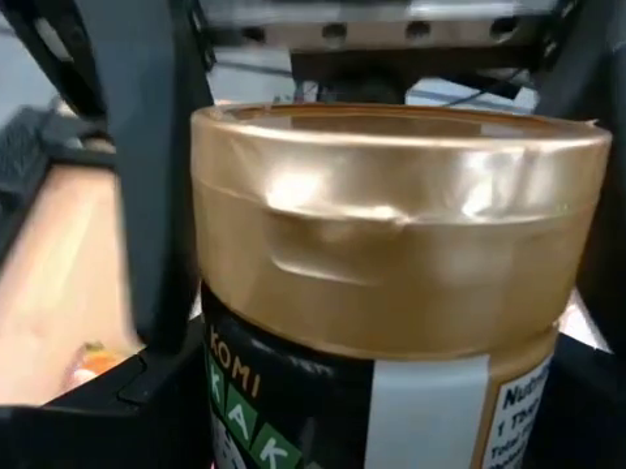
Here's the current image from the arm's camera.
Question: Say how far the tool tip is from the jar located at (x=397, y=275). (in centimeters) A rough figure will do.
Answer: 6 cm.

